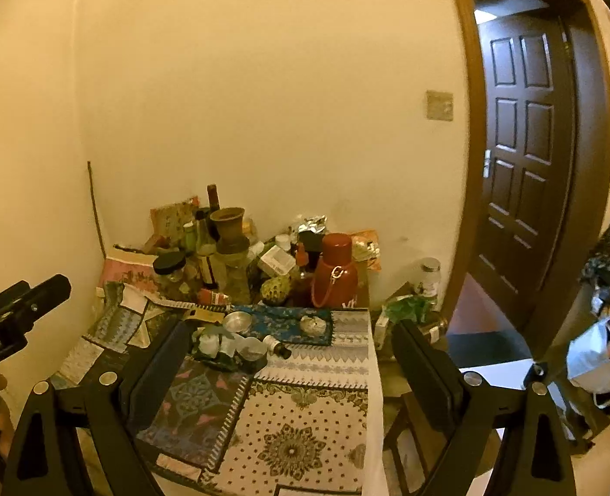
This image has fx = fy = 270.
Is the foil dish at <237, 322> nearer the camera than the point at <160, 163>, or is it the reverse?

the foil dish at <237, 322>

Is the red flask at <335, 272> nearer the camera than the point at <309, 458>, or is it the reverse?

the point at <309, 458>

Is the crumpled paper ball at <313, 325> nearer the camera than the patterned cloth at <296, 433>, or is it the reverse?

the patterned cloth

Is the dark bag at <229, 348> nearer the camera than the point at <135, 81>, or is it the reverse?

the dark bag at <229, 348>

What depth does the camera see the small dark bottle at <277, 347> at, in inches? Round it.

20 inches

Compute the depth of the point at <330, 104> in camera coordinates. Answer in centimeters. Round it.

68 centimeters

